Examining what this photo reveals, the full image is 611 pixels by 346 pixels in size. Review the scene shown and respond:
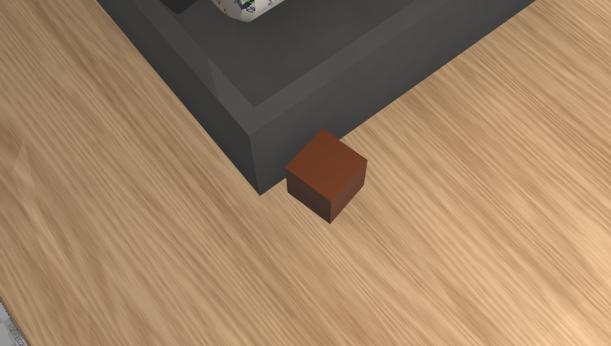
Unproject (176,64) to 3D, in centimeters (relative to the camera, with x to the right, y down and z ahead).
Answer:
(-7.4, -6.3, 38.6)

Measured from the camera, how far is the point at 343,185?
377 millimetres

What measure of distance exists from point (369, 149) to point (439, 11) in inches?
3.74

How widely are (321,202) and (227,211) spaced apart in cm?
6.2

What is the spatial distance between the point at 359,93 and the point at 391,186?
0.202 ft

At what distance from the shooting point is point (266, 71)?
449 mm

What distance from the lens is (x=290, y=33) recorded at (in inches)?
18.22

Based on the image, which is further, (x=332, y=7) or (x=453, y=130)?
(x=332, y=7)

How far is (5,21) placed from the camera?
1.559 feet

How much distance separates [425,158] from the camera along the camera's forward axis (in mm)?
422

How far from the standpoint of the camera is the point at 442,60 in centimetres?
44.3

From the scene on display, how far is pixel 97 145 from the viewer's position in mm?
429

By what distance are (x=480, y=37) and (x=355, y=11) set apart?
0.09 metres

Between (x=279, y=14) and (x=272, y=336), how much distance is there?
225 mm

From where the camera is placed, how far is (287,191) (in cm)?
41.1

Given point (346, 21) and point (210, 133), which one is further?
point (346, 21)

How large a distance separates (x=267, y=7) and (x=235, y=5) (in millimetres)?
21

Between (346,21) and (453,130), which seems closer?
(453,130)

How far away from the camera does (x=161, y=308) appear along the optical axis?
381 millimetres

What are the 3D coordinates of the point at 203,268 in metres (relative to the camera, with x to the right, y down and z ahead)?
(-0.060, 0.056, 0.392)

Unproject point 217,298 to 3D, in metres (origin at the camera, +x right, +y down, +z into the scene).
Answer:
(-0.050, 0.072, 0.383)
